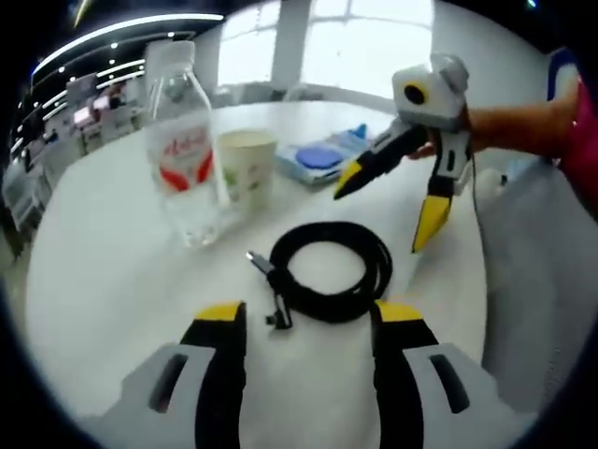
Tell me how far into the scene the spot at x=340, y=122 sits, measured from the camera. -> 74.3 cm
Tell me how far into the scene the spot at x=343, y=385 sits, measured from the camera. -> 9.1 cm
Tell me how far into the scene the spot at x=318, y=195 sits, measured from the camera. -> 26.2 cm
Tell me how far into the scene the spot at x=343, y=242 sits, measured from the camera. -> 19.2 cm
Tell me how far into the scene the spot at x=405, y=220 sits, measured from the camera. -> 24.0 cm
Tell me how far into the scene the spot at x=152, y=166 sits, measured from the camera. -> 11.0 cm
